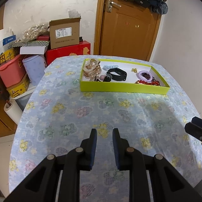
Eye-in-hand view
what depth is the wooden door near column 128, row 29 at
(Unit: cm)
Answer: about 83.9 centimetres
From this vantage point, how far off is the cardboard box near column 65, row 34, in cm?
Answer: about 58.9 centimetres
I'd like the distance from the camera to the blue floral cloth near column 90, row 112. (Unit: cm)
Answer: about 20.4 centimetres
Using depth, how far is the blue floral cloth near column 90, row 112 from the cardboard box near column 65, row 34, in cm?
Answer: about 72.9 centimetres
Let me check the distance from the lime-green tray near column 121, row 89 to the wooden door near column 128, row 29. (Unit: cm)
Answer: about 102.4 centimetres
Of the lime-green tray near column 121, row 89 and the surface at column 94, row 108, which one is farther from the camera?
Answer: the lime-green tray near column 121, row 89
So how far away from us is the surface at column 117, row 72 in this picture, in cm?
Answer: about 31.8 centimetres
